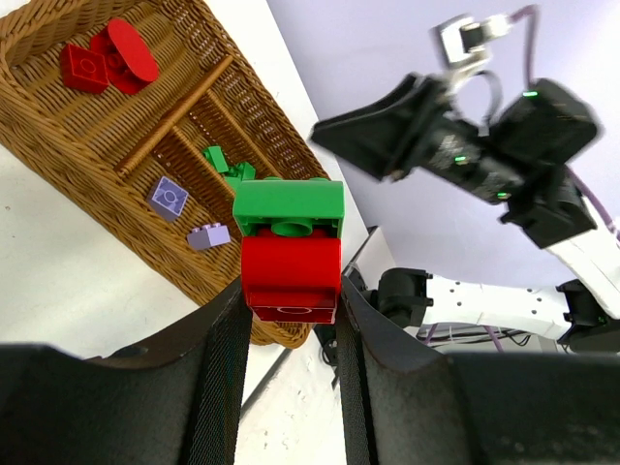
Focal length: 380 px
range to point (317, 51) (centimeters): 77.0
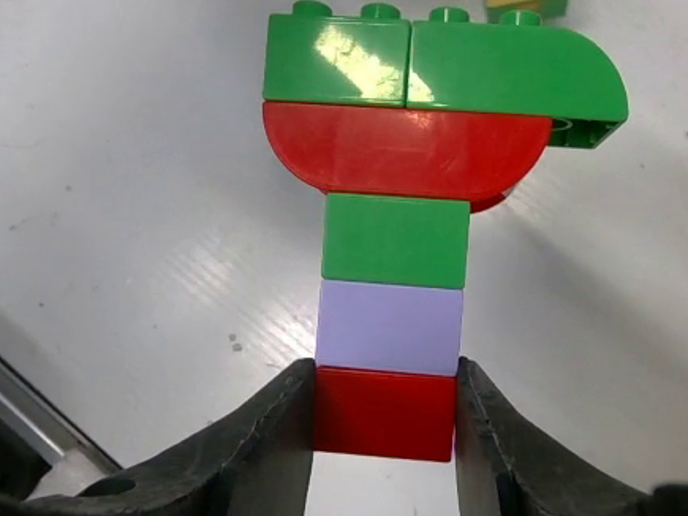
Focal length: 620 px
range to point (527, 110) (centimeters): 13.0
